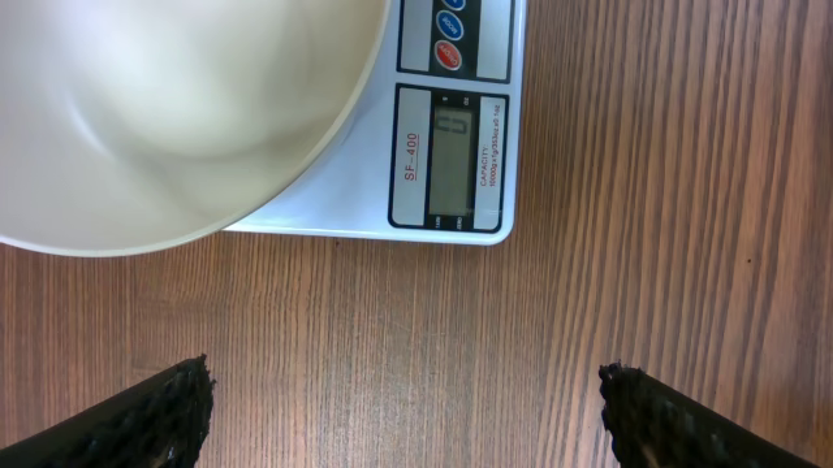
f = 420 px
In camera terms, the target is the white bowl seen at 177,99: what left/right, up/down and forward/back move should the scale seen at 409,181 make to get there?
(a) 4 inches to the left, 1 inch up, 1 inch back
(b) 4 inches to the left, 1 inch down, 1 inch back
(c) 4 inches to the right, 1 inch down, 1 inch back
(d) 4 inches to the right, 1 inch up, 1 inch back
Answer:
(a) 4 inches to the left, 1 inch up, 1 inch back
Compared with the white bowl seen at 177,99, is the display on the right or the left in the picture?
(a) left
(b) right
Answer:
(b) right
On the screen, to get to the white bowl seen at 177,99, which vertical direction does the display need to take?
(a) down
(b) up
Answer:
(b) up
